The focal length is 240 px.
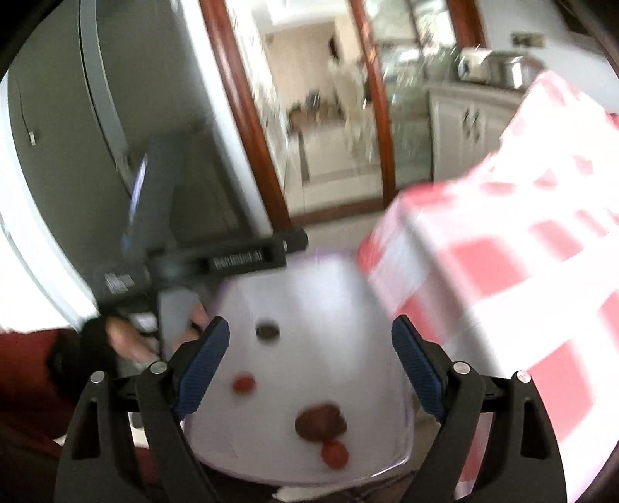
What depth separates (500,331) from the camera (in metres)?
0.104

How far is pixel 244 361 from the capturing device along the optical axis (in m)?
0.381

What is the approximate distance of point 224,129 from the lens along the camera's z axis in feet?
3.479

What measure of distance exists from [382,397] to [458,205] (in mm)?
269

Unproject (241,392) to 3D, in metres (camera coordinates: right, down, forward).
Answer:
(-0.112, 0.218, 0.326)

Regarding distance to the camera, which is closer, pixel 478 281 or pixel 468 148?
pixel 478 281

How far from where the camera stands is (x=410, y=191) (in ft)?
0.793

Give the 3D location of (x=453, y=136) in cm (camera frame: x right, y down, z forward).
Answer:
(69.6, -58.7, 90.7)

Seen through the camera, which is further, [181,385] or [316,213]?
[316,213]

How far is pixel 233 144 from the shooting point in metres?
1.123

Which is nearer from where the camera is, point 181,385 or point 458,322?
point 181,385

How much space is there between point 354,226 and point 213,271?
1342mm

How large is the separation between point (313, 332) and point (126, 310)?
1.085ft

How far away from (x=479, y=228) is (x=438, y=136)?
122.7 cm

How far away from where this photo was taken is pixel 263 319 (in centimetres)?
44.8

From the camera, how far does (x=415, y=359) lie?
0.271 ft

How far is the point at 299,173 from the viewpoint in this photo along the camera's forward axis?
94.03 inches

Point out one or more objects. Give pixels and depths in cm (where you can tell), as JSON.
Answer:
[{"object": "red fruit", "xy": [243, 384], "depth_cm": 33.3}, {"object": "checked table", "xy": [503, 271], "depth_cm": 13.4}, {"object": "clear plastic bin", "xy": [348, 305]}, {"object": "brown fruit", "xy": [320, 421], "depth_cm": 25.3}, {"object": "dark fruit", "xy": [268, 330], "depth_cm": 40.9}]
